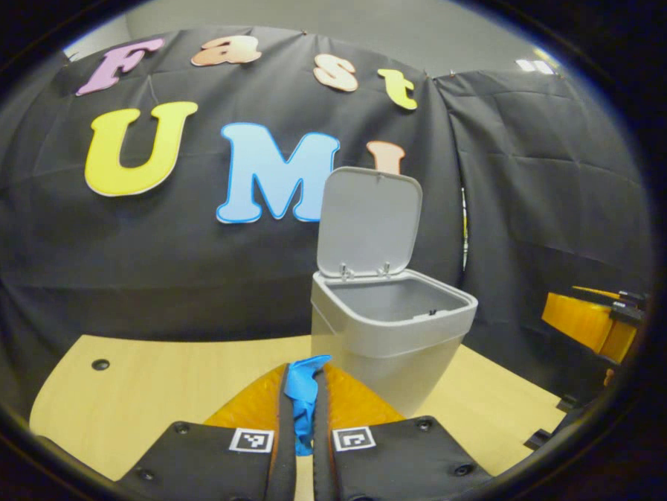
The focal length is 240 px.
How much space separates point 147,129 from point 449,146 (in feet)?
3.826

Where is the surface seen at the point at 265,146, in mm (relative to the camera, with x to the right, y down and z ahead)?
(-182, -345, 608)

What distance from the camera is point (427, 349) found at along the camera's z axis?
26.2cm

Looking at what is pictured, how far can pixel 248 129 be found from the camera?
22.84 inches

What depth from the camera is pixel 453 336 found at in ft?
0.902

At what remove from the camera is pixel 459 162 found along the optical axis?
94.4 cm

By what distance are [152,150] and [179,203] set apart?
0.690 feet

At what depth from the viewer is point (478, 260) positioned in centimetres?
86.2

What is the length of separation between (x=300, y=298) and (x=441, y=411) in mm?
537

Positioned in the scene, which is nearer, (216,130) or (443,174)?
(216,130)

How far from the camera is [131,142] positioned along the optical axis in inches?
17.03

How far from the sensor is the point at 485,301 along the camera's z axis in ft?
2.636

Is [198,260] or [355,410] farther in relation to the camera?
[198,260]

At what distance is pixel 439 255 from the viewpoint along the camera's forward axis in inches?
37.58

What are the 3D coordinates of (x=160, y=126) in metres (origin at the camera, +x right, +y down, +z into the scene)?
(-0.465, -0.418, 0.457)

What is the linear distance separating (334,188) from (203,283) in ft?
1.544

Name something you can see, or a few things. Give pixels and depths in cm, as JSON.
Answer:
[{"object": "light wooden table", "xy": [153, 380], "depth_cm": 34.9}, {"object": "blue crumpled paper", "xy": [303, 400], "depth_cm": 8.2}, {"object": "grey desktop bin", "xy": [383, 336], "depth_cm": 23.1}]

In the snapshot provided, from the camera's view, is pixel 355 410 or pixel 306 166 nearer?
pixel 355 410
